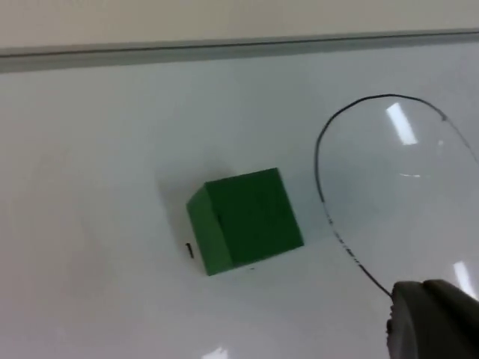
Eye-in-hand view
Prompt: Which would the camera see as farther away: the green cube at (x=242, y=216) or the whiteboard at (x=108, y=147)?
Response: The whiteboard.

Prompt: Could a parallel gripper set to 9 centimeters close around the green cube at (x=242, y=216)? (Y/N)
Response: Y.

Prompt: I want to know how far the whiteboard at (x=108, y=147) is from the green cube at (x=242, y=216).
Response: 10.6 centimeters.

